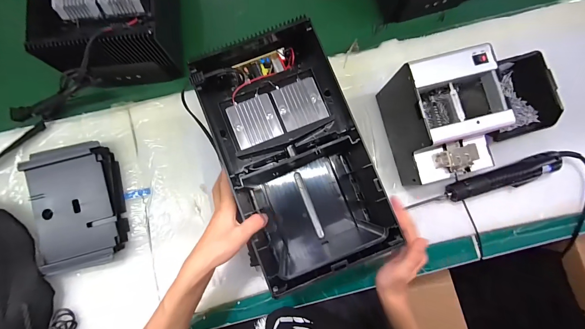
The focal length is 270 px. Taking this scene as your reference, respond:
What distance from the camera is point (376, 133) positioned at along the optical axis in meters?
0.511

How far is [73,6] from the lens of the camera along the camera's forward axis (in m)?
0.438

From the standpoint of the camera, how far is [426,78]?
0.379m

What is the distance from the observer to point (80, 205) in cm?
46.4

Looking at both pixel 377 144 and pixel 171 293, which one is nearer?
pixel 171 293

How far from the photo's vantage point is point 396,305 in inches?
15.26

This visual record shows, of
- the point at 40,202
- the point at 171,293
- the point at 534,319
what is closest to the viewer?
the point at 171,293

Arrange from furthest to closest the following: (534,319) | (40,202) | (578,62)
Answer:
(534,319) → (578,62) → (40,202)

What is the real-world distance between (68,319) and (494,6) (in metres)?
1.416

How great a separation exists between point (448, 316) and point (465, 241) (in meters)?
0.430

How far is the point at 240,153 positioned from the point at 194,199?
17.4 cm

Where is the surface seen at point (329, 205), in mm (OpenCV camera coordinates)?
(67, 76, 495)

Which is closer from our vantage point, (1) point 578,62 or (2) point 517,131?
(2) point 517,131

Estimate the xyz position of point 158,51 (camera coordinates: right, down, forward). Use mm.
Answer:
(-221, -186, 442)

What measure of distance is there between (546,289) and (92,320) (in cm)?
121.9

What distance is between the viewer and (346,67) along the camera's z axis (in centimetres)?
53.6

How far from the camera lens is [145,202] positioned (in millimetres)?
492

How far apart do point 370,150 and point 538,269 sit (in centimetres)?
80.9

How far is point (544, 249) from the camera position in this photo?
84.4cm

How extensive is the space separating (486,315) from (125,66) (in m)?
1.235

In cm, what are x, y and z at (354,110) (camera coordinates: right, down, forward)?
(11.9, -10.5, 52.1)

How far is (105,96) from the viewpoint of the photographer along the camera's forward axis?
543 millimetres

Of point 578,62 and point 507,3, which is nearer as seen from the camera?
point 578,62
